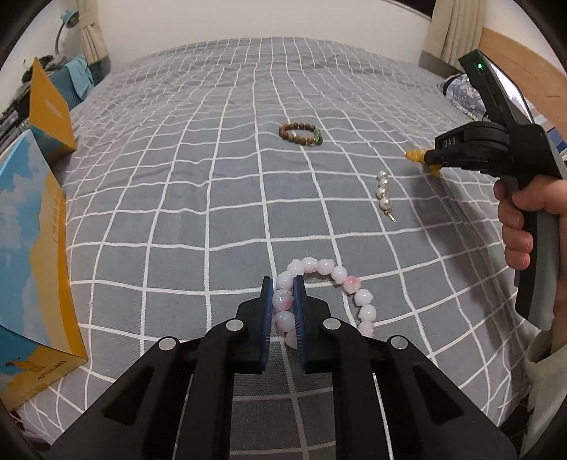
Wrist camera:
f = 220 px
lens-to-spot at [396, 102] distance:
0.445 m.
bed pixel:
[197, 198]
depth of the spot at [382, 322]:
0.129 m.
